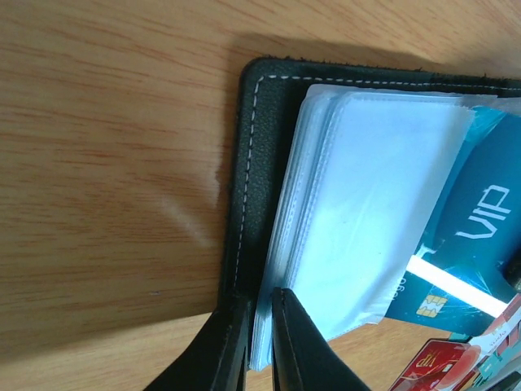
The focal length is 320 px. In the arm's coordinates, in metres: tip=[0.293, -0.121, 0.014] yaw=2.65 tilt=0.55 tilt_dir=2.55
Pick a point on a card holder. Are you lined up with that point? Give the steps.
Card holder: at (273, 85)
Spot straight below the gripper: (260, 306)
Error right in the image: about 0.005 m
Error up in the image: about 0.063 m
Image right, in the arm's axes = (cos(yaw), sin(yaw)) = (cos(2.65), sin(2.65)) = (-0.882, 0.472)
Image up, in the arm's axes = (-sin(yaw), cos(yaw)) = (-0.472, -0.882)
Move = error right * image right + error up * image up = 0.005 * (-0.882, 0.472) + 0.063 * (-0.472, -0.882) = (-0.034, -0.053) m
Goal = tip + move = (0.293, -0.121) + (-0.034, -0.053) = (0.259, -0.174) m
Distance to move = sqrt((-0.034)^2 + (-0.053)^2) = 0.063 m
Lined up (within 0.02 m)? 0.063 >= 0.02, so no
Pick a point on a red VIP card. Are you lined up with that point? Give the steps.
Red VIP card: at (438, 356)
Spot straight below the gripper: (260, 306)
Error right in the image: about 0.160 m
Error up in the image: about -0.149 m
Image right, in the arm's axes = (cos(yaw), sin(yaw)) = (cos(2.65), sin(2.65)) = (-0.882, 0.472)
Image up, in the arm's axes = (-sin(yaw), cos(yaw)) = (-0.472, -0.882)
Move = error right * image right + error up * image up = 0.160 * (-0.882, 0.472) + (-0.149) * (-0.472, -0.882) = (-0.071, 0.207) m
Goal = tip + move = (0.293, -0.121) + (-0.071, 0.207) = (0.222, 0.086) m
Distance to move = sqrt((-0.071)^2 + 0.207^2) = 0.219 m
Lined up (within 0.02 m)? 0.219 >= 0.02, so no
